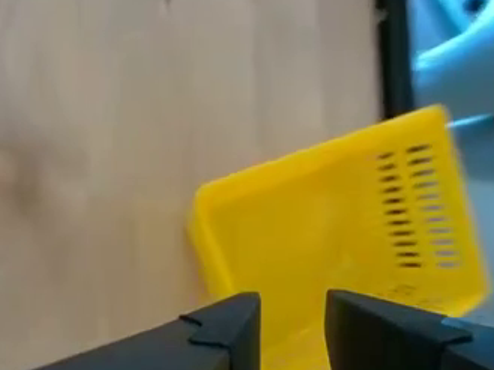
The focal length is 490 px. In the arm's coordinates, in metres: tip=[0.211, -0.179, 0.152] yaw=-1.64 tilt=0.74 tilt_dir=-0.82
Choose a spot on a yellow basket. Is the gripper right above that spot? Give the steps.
Yellow basket: at (343, 217)
Going straight down, the gripper lands at: (287, 317)
Offset right in the picture ≈ 0.143 m
Offset up in the picture ≈ 0.061 m
Picture right, in the arm's axes = (cos(yaw), sin(yaw)) = (cos(-1.64), sin(-1.64)) = (-0.069, -0.998)
Picture up, in the arm's axes = (-sin(yaw), cos(yaw)) = (0.998, -0.069)
Move = offset right * picture right + offset up * picture up = 0.143 * (-0.069, -0.998) + 0.061 * (0.998, -0.069) = (0.051, -0.147) m
New position = tip + move = (0.211, -0.179) + (0.051, -0.147) = (0.262, -0.326) m
Distance to move = sqrt(0.051^2 + (-0.147)^2) = 0.156 m
Lined up (within 0.02 m)? 0.156 >= 0.02, so no
